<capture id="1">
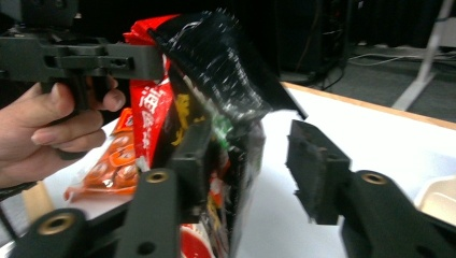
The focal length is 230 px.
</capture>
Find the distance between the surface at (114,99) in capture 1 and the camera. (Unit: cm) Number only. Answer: 20.1
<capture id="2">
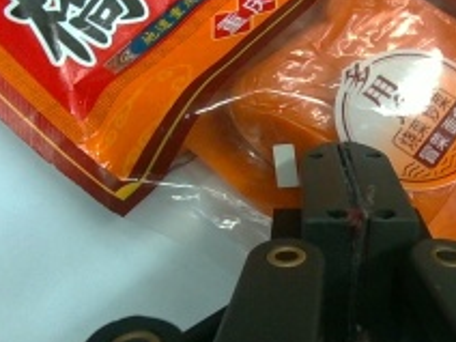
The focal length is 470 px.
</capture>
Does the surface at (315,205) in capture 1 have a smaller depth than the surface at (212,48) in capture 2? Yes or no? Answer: Yes.
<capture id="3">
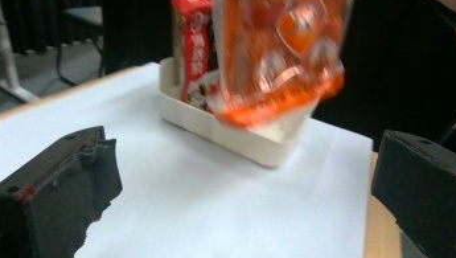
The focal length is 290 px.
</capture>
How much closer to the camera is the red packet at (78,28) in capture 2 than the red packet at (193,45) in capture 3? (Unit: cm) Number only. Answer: 29.5
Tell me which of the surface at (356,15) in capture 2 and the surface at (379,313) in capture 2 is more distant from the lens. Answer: surface at (356,15) in capture 2
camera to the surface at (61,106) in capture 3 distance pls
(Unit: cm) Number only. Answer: 45.0
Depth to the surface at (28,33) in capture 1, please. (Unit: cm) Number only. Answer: 18.0
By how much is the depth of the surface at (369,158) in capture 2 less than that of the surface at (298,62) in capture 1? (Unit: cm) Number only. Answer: 149.7
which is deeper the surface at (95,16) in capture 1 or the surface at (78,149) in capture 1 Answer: surface at (95,16) in capture 1
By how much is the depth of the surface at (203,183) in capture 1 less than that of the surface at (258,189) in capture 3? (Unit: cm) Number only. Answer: 29.4
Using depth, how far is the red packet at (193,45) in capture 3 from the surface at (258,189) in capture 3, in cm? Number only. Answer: 21.6
